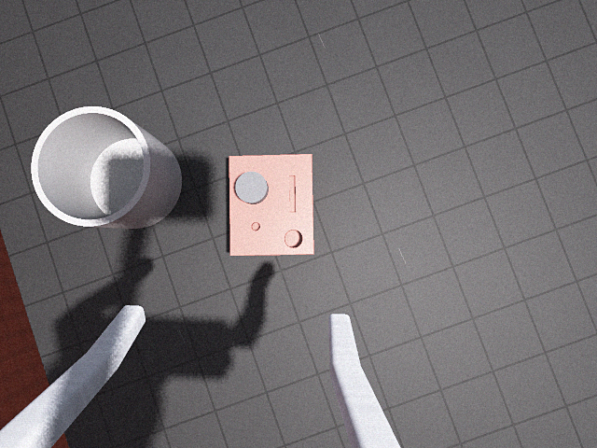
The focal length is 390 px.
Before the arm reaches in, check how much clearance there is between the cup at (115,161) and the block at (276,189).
4.3 centimeters.

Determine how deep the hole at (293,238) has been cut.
1.0 centimeters.

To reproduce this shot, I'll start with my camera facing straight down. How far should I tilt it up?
3°.

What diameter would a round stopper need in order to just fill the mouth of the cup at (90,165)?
7.0 centimeters.

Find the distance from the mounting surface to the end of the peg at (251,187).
1.1 centimeters.

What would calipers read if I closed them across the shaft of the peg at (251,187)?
2.3 centimeters.

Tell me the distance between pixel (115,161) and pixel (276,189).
13.6 centimeters.

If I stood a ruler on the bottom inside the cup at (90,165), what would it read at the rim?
6.0 centimeters.

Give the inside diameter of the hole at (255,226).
0.7 centimeters.

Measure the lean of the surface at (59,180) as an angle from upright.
0°.

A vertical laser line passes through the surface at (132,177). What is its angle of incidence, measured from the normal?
0°.

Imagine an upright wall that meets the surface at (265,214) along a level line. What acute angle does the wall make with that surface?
90°.

